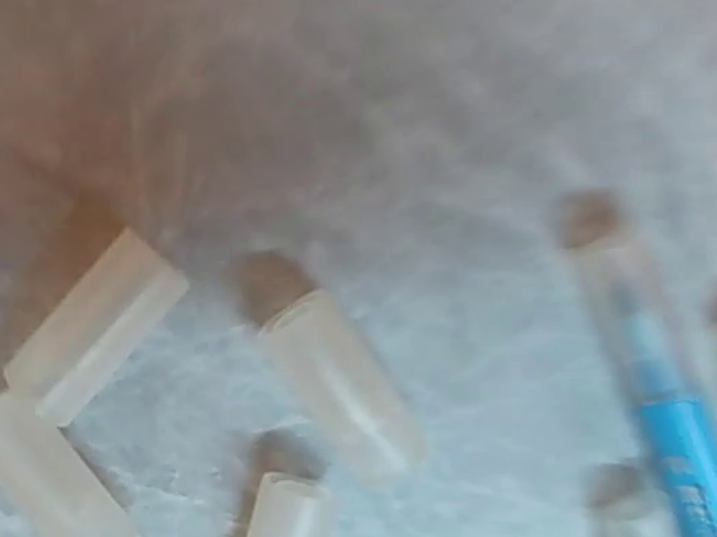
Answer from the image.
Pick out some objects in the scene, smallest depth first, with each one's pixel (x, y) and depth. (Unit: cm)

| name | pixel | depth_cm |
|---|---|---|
| translucent white plastic cap | [129, 290] | 15.7 |
| translucent white plastic cap | [337, 378] | 17.4 |

